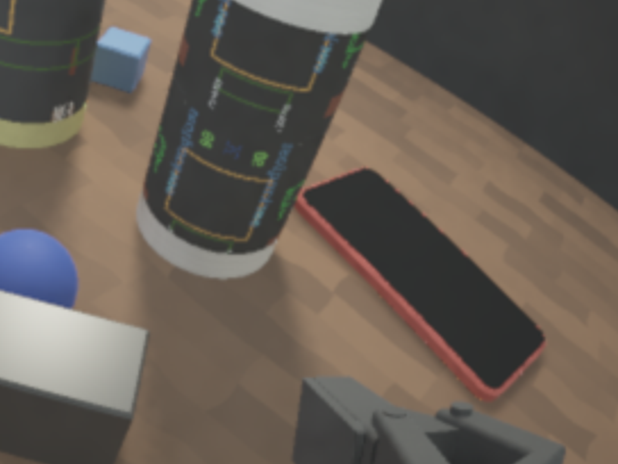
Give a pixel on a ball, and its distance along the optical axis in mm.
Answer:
(28,267), 216 mm

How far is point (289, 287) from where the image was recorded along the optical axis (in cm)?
31.4

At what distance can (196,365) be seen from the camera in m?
0.263

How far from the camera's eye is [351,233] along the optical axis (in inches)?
13.67

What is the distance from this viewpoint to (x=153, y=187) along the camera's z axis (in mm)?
288

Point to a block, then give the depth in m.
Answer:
[35,380], 0.180 m

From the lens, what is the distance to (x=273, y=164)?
0.866 feet

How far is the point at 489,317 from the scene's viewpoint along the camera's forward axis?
0.342 meters

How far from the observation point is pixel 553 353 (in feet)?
1.170

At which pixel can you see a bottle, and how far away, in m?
(271, 35), 0.227 m

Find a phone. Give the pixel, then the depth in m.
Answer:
(426, 278), 0.344 m
